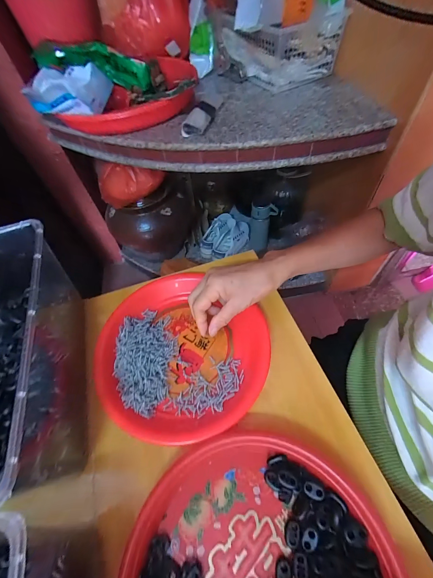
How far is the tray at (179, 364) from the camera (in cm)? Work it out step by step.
Edge pixels: (94, 357), (271, 357)
True size ≈ 24.3 cm
Size in the image = 271 − 94 = 177 px
Focal length ≈ 250 px
Distance from the camera = focal length × true size ÷ size in the image = 250 × 24.3 ÷ 177 = 34.3 cm
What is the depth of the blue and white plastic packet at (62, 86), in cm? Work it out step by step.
Edge pixels: (23, 93), (113, 84)
True size ≈ 17.5 cm
Size in the image = √((113 − 23)² + (93 − 84)²) = 90 px
Distance from the camera = focal length × true size ÷ size in the image = 250 × 17.5 ÷ 90 = 48.6 cm
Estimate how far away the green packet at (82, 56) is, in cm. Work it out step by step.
Edge pixels: (34, 49), (152, 77)
True size ≈ 27.1 cm
Size in the image = √((152 − 34)² + (77 − 49)²) = 121 px
Distance from the camera = focal length × true size ÷ size in the image = 250 × 27.1 ÷ 121 = 56.0 cm
